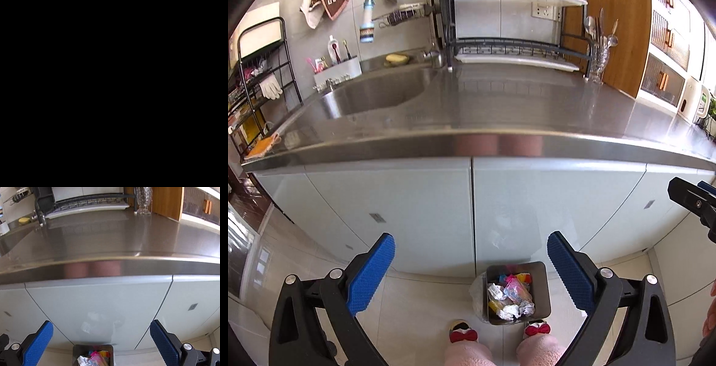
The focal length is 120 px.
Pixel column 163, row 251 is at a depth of 21.1 cm.
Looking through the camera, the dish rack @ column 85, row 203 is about 49.0 cm away.
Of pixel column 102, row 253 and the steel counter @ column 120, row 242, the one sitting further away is the steel counter @ column 120, row 242.
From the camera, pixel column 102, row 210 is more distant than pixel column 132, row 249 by 23.5 cm.
